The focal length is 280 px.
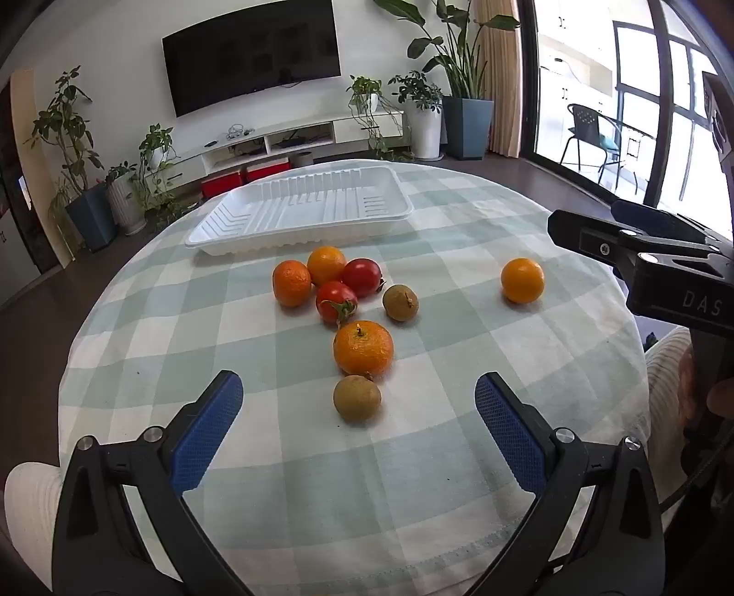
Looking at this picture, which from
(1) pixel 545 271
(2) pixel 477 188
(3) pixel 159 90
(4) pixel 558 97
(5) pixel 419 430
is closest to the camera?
(5) pixel 419 430

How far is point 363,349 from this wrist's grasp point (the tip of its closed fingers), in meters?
0.038

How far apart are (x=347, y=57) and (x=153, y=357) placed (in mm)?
2388

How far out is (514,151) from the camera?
209.5 cm

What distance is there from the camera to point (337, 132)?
1790mm

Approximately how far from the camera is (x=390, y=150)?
2.046 meters

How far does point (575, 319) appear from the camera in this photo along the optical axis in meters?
0.193

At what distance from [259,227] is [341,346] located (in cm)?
26.2

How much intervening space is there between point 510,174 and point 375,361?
224.3 centimetres

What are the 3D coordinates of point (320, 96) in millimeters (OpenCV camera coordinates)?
(-302, -1580, 1848)

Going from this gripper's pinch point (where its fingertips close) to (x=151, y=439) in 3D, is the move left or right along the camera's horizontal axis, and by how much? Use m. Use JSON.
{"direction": "left", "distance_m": 0.060}

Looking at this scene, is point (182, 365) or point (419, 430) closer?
point (419, 430)

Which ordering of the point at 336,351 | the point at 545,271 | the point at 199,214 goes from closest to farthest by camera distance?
the point at 336,351
the point at 545,271
the point at 199,214

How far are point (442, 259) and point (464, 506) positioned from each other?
0.216 metres

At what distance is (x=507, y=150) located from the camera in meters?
2.088

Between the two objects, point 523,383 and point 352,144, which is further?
point 352,144

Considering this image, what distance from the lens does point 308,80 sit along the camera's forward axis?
169.7 cm

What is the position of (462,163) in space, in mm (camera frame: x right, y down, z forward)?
(840, -1057, 2013)

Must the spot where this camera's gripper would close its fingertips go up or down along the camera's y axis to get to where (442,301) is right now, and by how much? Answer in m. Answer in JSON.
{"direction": "up", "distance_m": 0.028}

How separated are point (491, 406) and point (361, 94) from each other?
7.009ft

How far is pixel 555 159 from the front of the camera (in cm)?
203.9

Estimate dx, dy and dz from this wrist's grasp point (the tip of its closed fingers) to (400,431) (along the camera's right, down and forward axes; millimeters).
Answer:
(25, 45, 20)

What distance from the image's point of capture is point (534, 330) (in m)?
0.193

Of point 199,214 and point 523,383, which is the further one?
point 199,214

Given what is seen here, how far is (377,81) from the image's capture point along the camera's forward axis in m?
1.643

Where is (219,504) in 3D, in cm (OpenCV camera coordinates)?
(-8.1, 12.2, 11.6)

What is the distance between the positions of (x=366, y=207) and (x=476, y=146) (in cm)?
219.8
